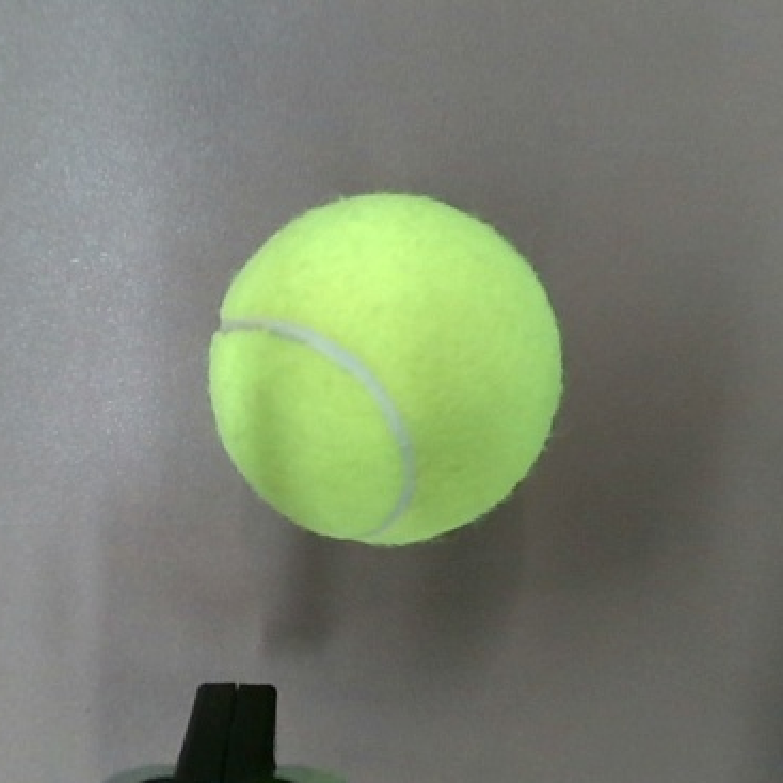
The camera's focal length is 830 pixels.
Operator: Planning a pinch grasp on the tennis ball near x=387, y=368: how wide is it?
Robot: 56 mm
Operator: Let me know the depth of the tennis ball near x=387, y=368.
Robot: 119 mm
